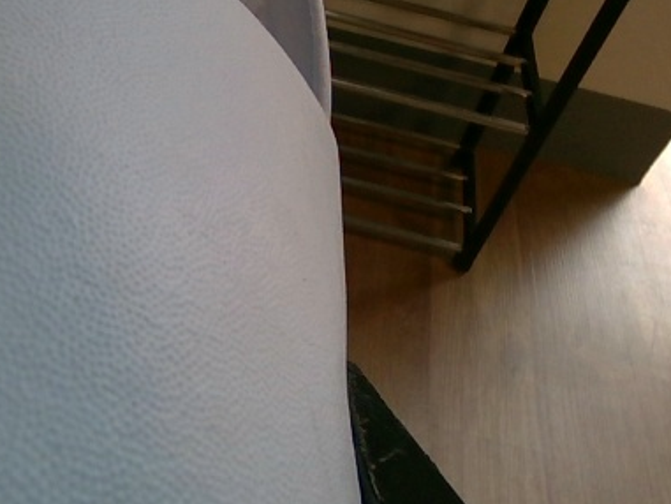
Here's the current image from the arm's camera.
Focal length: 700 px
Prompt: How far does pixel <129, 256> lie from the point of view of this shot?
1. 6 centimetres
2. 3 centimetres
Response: 1. 6 centimetres

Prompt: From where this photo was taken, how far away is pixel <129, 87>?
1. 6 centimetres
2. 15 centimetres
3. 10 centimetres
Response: 1. 6 centimetres

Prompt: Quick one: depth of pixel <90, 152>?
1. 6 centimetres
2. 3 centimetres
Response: 1. 6 centimetres

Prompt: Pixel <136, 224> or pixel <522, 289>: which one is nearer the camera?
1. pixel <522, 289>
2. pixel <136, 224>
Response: 2. pixel <136, 224>

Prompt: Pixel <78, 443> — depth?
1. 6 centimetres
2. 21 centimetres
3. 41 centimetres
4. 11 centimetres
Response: 1. 6 centimetres

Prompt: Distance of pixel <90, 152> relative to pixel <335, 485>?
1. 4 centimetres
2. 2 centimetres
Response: 1. 4 centimetres

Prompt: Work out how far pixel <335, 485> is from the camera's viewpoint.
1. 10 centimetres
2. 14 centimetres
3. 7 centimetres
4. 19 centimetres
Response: 3. 7 centimetres

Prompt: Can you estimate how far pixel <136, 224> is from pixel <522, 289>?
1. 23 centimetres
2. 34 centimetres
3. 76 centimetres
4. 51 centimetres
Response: 3. 76 centimetres

